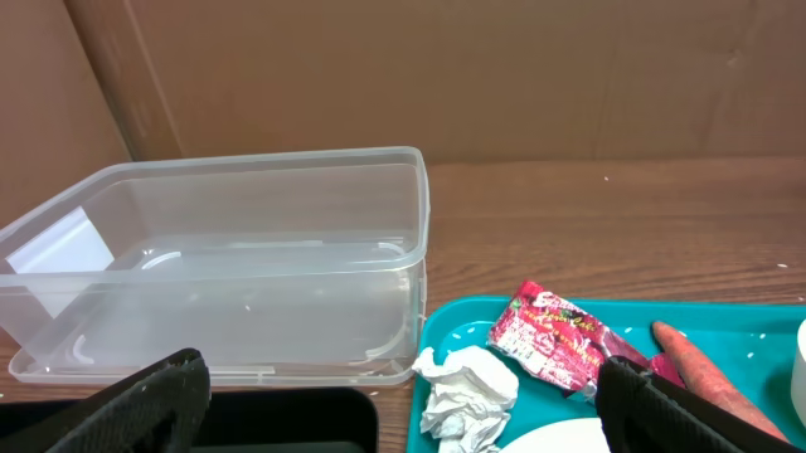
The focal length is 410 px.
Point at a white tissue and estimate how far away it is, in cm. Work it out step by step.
Position in the image: (474, 383)
Edge pixels: (428, 399), (515, 399)
Apparent size = 515 - 428 = 87 px
Actual size ≈ 5.1 cm
Depth = focal length × actual size / apparent size = 410 × 5.1 / 87 = 24.0 cm
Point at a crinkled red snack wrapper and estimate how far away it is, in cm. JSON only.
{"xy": [547, 332], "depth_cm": 29.2}
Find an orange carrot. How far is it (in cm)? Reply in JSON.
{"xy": [707, 381], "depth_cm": 24.8}
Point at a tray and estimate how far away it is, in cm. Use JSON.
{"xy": [743, 334], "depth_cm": 30.2}
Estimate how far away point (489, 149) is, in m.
0.61
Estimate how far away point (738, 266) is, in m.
0.37
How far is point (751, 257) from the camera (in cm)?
38.2
